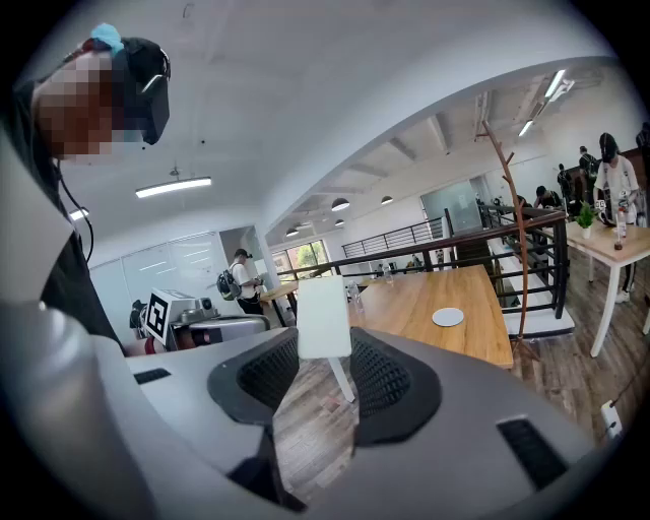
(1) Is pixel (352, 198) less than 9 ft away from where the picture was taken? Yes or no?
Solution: No.
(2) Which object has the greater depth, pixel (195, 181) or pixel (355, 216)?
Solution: Farther: pixel (355, 216)
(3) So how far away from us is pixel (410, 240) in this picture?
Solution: Pixel (410, 240) sits about 18.7 ft away.
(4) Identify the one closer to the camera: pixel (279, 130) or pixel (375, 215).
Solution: Pixel (279, 130) sits closer.
